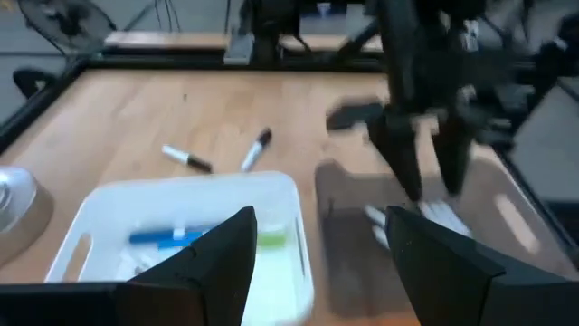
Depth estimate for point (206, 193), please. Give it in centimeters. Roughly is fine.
30 centimeters
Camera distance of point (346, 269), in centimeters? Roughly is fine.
30 centimeters
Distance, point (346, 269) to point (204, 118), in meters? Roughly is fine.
0.32 meters
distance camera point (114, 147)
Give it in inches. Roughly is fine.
17 inches
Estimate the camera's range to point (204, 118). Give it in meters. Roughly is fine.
0.48 meters
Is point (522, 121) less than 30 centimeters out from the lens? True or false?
false
